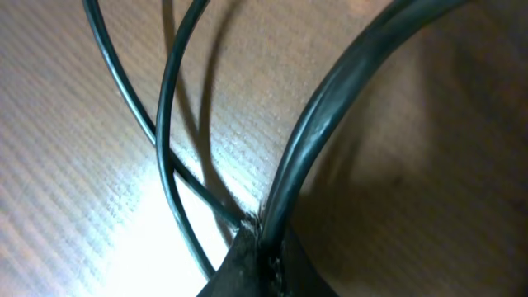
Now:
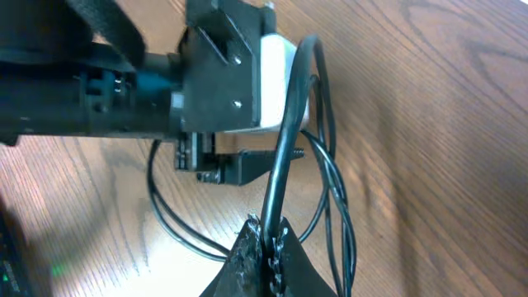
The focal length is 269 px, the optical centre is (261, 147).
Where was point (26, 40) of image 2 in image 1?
moved
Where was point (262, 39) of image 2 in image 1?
out of view
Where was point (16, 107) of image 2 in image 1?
moved
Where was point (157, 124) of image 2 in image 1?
moved
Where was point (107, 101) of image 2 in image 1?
moved
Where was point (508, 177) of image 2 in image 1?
out of view
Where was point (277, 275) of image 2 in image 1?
on the gripper
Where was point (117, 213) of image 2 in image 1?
out of view
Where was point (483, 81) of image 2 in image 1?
out of view
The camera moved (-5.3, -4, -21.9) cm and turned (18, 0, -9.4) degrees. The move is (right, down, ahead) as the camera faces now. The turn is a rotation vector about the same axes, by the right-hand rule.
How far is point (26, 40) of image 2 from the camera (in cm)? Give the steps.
Match in image 1: it moved, so can't triangulate
Depth by eye ≈ 10.9 cm
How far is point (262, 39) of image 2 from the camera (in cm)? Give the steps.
Match in image 1: out of view, so can't triangulate
Depth by eye ≈ 11.3 cm
